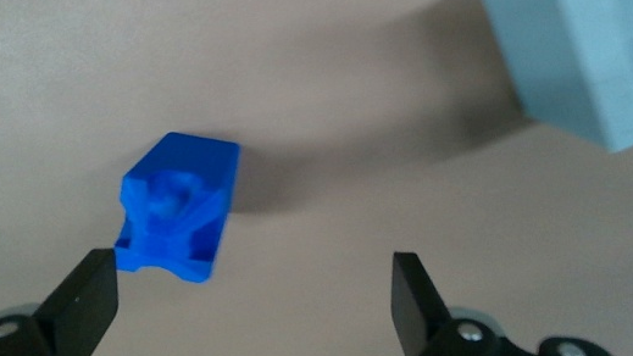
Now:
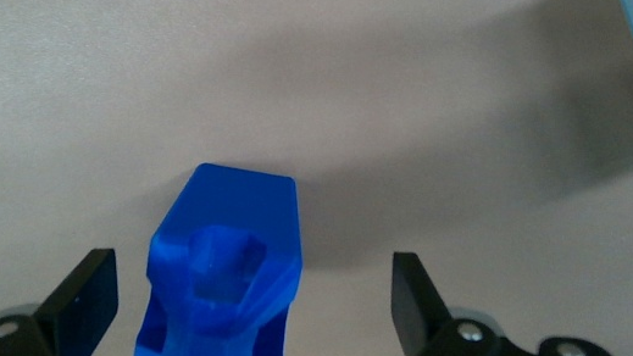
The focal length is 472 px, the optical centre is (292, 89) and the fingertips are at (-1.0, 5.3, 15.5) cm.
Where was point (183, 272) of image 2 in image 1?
[144, 199]
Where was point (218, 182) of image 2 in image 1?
[179, 144]
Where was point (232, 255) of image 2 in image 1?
[180, 190]
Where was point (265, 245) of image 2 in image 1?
[203, 182]
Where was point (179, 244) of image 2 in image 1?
[141, 179]
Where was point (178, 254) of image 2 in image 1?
[140, 186]
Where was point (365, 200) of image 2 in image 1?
[292, 163]
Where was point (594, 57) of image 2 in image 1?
[467, 54]
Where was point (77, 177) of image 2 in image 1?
[74, 143]
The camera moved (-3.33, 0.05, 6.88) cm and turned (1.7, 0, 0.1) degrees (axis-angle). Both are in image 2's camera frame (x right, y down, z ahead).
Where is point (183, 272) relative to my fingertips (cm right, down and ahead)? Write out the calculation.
In image 1: (144, 199)
Lens distortion: small
With the camera's turn undone = (144, 199) rotated by (-1.7, 0, -0.1) degrees = (143, 214)
Shift in y = 214 − 272 = -58 px
Pixels from centre = 214 − 89 = 125 px
Depth = (focal length × move down − pixels from centre × move ahead) / shift = (472 × 0.05 − 125 × 6.88) / (-58) = (23.6 − 860) / (-58) = -836.4 / (-58) = 14.4 cm
Right of the camera = (x − centre x) × depth / focal length = (183 − 292) × 14.4 / 472 = -3.3 cm
Down from the camera = (y − centre y) × depth / focal length = (272 − 89) × 14.4 / 472 = 5.6 cm
Offset = (right, down, depth) − fingertips = (-3.3, 5.6, 14.4) − (-1.0, 5.3, 15.5) = (-2.3, 0.3, -1.1) cm
Between the fingers? maybe
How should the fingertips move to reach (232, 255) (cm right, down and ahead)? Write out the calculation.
In image 1: (180, 190)
Lens distortion: small
With the camera's turn undone = (180, 190) rotated by (-1.7, 0, -0.1) degrees = (179, 205)
Shift in x = 179 − 232 = -53 px
Pixels from centre = 179 − 292 = -113 px
Depth = (focal length × move right − pixels from centre × move ahead) / shift = (472 × (-3.33) − (-113) × 6.88) / (-53) = (-1571.76 − (-777.44)) / (-53) = -794.32 / (-53) = 15.0 cm
Right of the camera = (x − centre x) × depth / focal length = (232 − 292) × 15.0 / 472 = -1.9 cm
Down from the camera = (y − centre y) × depth / focal length = (255 − 89) × 15.0 / 472 = 5.3 cm
Offset = (right, down, depth) − fingertips = (-1.9, 5.3, 15.0) − (-1.0, 5.3, 15.5) = (-0.9, 0.0, -0.5) cm
Between the fingers? yes
